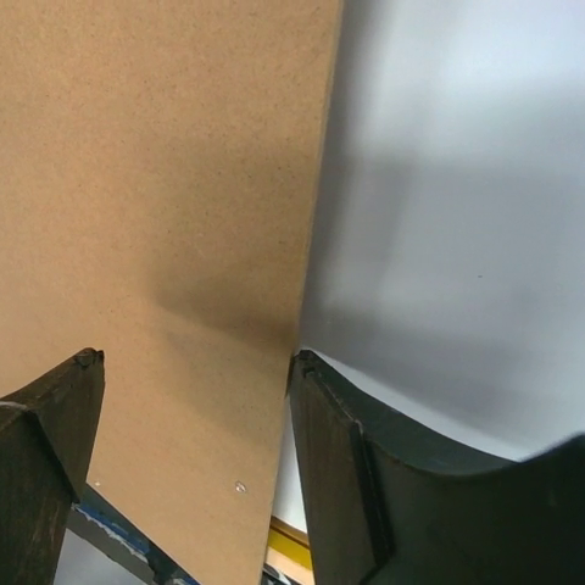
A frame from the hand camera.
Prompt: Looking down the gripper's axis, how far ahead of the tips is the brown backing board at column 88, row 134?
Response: It's 63 millimeters.

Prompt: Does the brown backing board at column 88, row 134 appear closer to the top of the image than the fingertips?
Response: Yes.

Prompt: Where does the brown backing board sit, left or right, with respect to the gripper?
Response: Looks like left.

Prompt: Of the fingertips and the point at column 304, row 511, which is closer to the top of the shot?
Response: The fingertips are nearer the top of the shot than the point at column 304, row 511.

